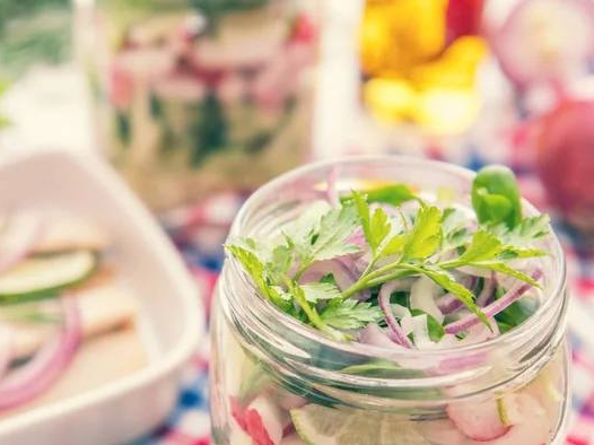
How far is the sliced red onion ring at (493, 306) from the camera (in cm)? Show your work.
Edges: (447, 333), (541, 274)
Real span ≈ 2.6 cm
Span in the image = √((541 - 447)² + (333 - 274)²) = 111 px
Focal length ≈ 1600 px
Depth = focal length × real span / span in the image = 1600 × 2.6 / 111 = 37.5 cm
